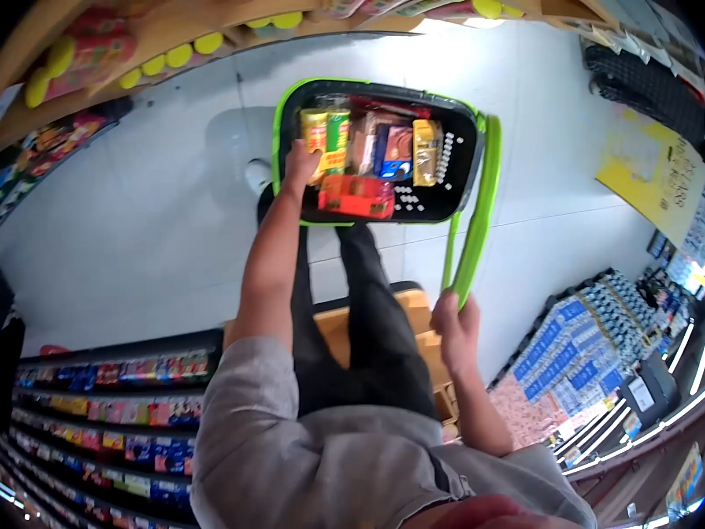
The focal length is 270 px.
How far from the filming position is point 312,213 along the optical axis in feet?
2.30

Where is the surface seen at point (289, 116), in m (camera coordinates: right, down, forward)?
(-0.137, -0.326, 0.521)

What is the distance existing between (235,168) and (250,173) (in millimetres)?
72

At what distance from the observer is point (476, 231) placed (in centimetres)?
27.2

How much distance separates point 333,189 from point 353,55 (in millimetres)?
539

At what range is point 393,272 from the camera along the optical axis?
1386mm

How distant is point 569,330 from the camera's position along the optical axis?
173.3 centimetres

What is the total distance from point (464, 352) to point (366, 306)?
14.10 inches

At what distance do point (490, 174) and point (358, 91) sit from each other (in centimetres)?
41.2

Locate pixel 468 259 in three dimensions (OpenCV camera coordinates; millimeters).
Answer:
(134, -6, 292)

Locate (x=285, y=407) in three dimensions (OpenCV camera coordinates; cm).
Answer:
(-6.5, 14.0, 23.3)

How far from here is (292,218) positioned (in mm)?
438

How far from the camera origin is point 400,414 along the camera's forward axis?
45.3 cm

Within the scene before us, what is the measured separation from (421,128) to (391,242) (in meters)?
0.71

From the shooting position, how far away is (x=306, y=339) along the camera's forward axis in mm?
527

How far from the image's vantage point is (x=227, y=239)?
1034 mm

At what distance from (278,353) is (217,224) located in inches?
35.07

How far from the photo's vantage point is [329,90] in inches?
19.48
